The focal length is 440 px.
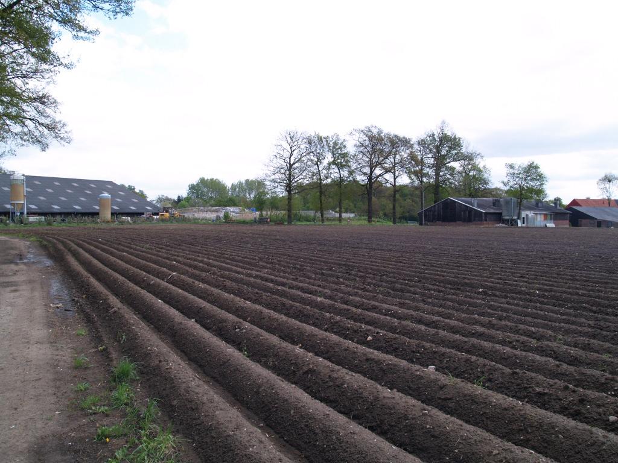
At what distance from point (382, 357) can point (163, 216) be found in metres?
70.6

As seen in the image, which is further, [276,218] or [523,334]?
[276,218]

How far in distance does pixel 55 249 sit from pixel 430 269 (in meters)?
17.6

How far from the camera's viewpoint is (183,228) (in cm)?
4438

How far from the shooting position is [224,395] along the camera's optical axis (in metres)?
5.18

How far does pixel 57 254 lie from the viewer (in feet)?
62.8

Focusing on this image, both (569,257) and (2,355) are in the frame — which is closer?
(2,355)

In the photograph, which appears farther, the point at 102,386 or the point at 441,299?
the point at 441,299

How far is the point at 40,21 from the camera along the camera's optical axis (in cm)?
1333

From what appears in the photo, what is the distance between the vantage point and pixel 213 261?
15.4m

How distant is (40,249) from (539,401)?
23613 mm

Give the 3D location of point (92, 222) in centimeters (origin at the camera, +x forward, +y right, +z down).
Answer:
(5156, -2564, -103)

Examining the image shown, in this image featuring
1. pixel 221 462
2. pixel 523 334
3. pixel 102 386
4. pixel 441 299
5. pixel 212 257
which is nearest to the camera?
pixel 221 462

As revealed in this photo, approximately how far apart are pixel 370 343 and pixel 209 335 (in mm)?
2564

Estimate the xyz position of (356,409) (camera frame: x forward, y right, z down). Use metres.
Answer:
(4.59, 0.50, 1.87)

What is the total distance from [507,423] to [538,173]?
72453 millimetres

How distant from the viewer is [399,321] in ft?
24.2

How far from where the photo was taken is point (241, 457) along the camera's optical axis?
3.75m

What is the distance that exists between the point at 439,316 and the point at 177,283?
686 cm

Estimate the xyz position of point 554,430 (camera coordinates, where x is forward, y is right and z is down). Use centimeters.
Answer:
(396, 223, 180)

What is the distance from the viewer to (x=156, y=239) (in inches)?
1045

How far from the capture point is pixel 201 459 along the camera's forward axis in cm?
394

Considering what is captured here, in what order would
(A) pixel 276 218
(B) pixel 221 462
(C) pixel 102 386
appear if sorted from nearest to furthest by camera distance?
(B) pixel 221 462
(C) pixel 102 386
(A) pixel 276 218
